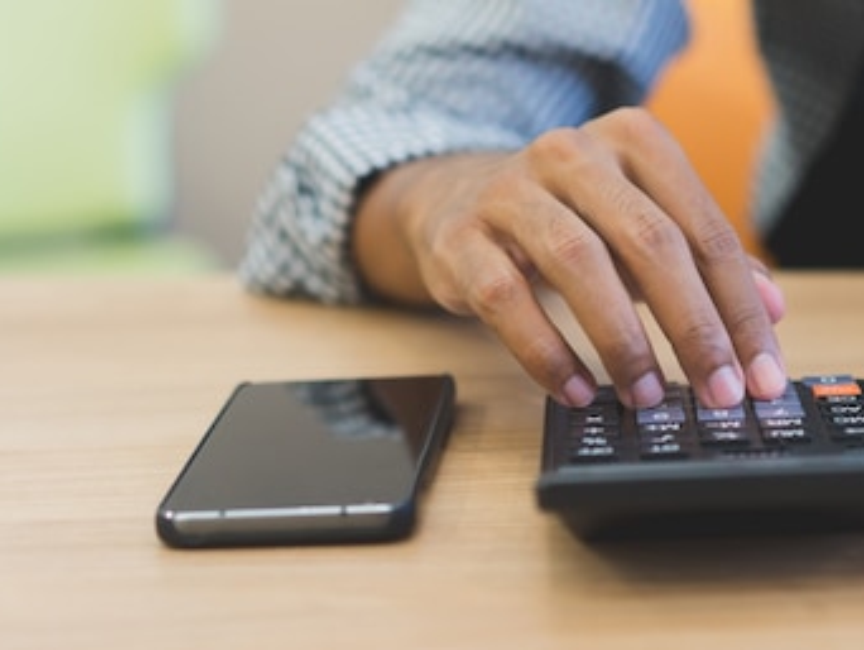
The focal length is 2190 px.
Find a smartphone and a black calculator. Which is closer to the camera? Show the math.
Smartphone: at (312, 464), depth ≈ 80.0 cm
Black calculator: at (733, 466), depth ≈ 72.4 cm
Comparison: 72.4 < 80.0
Closer to the camera: black calculator
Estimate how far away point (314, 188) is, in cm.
112.8
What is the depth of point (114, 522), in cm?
79.0
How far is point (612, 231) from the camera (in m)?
0.868
